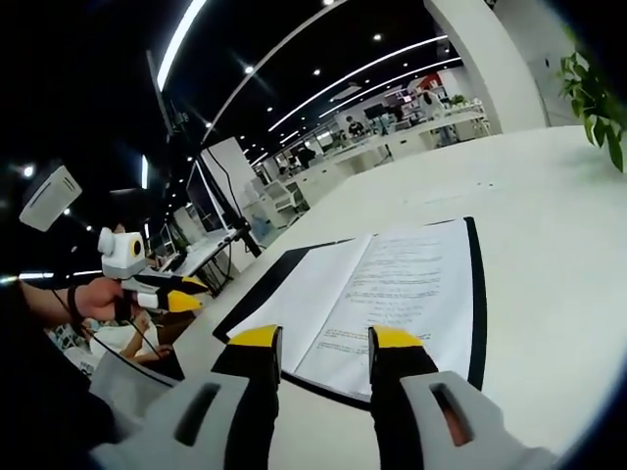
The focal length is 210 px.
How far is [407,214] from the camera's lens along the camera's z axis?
43.0cm

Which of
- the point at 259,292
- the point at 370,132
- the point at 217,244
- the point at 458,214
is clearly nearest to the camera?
the point at 458,214

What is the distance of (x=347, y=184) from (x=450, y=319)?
3.029ft

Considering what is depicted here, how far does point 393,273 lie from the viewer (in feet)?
0.931

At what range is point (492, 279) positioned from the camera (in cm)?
18.1

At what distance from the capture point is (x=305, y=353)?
0.231m

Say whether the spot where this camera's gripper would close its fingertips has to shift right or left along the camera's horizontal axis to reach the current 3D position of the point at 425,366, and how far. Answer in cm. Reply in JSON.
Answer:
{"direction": "right", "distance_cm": 3.9}

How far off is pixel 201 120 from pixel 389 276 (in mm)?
4477

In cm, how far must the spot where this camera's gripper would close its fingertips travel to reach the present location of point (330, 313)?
15.8

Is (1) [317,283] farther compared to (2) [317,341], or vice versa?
(1) [317,283]

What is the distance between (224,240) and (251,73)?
10.196 ft

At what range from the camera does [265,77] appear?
3.103m

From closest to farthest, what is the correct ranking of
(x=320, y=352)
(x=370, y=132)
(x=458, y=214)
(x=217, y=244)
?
(x=320, y=352)
(x=458, y=214)
(x=217, y=244)
(x=370, y=132)

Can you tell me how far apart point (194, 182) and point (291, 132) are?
18.600ft

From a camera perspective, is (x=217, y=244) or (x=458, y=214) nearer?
(x=458, y=214)

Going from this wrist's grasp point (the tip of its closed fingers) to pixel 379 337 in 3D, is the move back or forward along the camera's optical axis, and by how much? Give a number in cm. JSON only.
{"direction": "back", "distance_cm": 3.3}

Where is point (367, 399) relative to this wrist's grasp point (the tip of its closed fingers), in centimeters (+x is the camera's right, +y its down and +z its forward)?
(3.8, 8.5, 2.0)

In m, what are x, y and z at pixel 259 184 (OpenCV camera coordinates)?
(-1.224, -1.079, 3.840)

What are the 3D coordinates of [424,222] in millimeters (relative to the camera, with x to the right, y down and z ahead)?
(199, -32, 365)

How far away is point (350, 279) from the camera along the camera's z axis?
12.76 inches

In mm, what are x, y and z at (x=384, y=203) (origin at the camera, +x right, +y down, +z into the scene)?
(177, -102, 559)

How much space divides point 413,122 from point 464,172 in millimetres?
3965

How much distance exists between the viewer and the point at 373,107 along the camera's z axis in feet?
15.589

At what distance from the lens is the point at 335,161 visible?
8.888ft

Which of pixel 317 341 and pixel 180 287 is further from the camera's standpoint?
pixel 180 287

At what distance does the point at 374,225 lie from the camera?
1.542ft

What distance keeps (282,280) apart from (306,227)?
296mm
